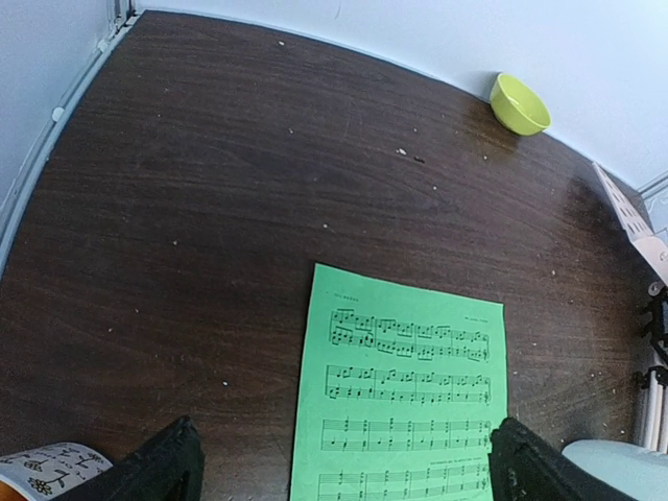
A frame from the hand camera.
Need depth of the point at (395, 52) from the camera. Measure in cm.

45.9 cm

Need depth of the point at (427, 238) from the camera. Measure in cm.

34.8 cm

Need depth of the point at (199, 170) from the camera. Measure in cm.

29.0 cm

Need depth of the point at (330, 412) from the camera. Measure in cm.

25.2 cm

